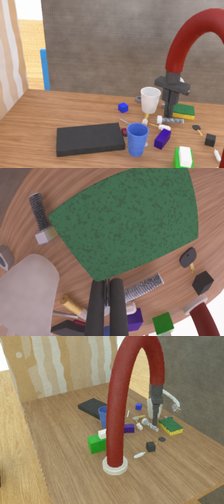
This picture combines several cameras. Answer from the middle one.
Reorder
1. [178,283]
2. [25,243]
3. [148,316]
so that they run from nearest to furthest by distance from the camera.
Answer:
[25,243] < [178,283] < [148,316]

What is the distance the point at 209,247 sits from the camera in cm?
9.7

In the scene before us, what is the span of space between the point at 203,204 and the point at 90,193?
0.12m

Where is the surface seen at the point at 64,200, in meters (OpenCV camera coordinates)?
(-0.039, -0.042, 0.066)

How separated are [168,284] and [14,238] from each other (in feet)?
0.73

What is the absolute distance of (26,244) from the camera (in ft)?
0.28

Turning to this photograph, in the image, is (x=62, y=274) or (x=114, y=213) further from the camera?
(x=62, y=274)

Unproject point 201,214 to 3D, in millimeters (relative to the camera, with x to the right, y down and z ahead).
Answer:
(102, -42, 73)

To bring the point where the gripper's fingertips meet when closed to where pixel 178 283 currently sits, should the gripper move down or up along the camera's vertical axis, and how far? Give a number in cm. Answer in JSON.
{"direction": "down", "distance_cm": 1.9}

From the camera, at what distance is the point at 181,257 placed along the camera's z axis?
0.10 meters

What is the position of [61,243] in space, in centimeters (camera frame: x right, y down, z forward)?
(-4.9, -0.9, 8.6)

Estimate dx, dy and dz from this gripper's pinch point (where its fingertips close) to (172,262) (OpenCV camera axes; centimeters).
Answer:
(7.9, -2.0, 0.4)

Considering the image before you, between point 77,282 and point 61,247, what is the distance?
2.03 inches

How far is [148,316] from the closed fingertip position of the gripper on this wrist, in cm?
18.0

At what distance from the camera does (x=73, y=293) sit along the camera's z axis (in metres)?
0.13

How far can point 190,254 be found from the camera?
0.10 meters

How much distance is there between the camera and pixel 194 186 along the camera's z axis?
0.191 ft

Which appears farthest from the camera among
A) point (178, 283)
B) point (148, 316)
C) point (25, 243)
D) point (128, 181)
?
point (148, 316)

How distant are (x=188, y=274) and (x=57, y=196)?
19.6 centimetres

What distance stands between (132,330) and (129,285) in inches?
5.53

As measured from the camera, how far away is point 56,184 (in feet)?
0.19

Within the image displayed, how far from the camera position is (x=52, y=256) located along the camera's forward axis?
3.69 inches

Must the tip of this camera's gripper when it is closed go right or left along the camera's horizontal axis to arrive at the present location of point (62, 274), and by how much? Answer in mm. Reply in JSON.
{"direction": "left", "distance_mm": 55}

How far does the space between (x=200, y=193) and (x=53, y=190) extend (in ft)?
0.46

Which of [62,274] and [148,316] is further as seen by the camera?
[148,316]

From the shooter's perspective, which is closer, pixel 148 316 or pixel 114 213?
pixel 114 213

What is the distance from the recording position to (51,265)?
0.314 feet
